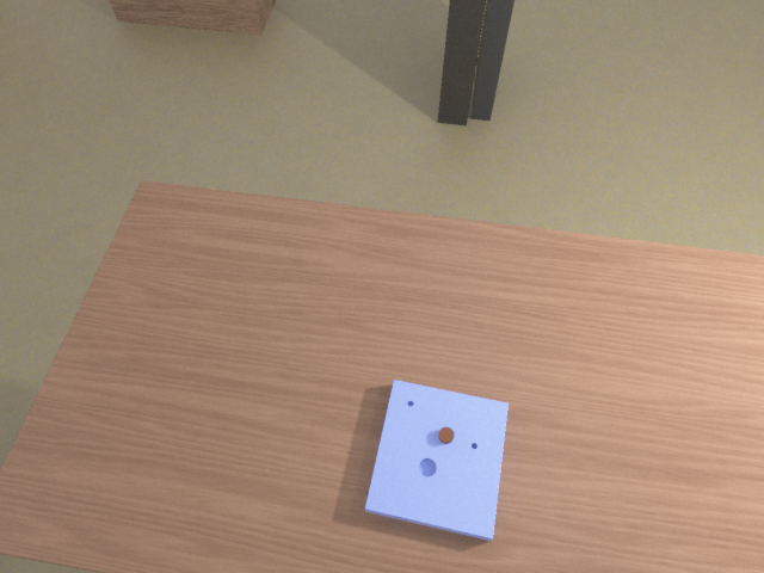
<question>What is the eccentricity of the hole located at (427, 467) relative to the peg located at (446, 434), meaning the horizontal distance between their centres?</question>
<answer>~0.05 meters</answer>
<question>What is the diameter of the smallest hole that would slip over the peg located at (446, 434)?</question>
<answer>~0.02 meters</answer>
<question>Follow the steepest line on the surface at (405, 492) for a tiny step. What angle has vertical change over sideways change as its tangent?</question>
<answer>~0°</answer>
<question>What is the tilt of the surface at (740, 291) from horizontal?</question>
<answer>~0°</answer>
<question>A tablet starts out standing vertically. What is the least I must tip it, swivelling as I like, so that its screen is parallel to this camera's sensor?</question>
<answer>~59°</answer>
